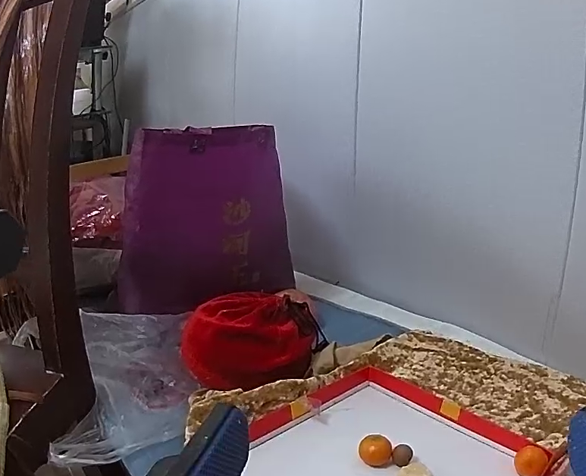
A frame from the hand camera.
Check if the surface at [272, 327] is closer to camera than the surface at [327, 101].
yep
